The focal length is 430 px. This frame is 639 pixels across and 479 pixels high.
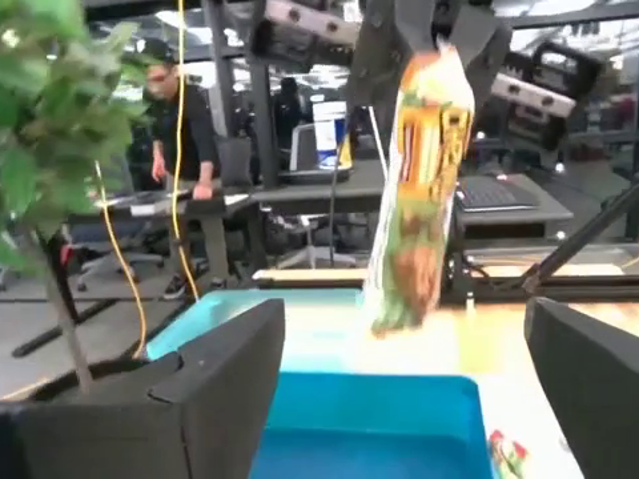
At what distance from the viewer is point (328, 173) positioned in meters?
1.243

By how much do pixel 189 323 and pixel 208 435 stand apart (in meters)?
0.597

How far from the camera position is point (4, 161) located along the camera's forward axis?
0.274 metres

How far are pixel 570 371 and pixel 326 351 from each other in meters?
0.588

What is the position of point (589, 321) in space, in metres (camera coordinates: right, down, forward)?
(0.056, 0.017, 0.084)

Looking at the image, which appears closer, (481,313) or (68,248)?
(481,313)

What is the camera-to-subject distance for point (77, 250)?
3.483 m

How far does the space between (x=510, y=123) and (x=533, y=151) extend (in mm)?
23

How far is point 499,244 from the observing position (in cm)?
106.6

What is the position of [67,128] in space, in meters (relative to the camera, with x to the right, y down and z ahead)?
(-0.170, -0.075, 0.308)

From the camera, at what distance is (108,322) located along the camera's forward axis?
287.1 cm

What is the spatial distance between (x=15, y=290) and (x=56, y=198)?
13.281 ft

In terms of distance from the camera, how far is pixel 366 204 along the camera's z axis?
1.132 m

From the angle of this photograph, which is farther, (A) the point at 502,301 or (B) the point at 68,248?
(B) the point at 68,248

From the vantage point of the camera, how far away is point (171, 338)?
58.5 centimetres

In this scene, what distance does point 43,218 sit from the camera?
327 millimetres

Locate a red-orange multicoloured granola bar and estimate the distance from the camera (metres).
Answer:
(421, 188), 0.153 metres

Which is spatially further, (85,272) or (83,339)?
(85,272)
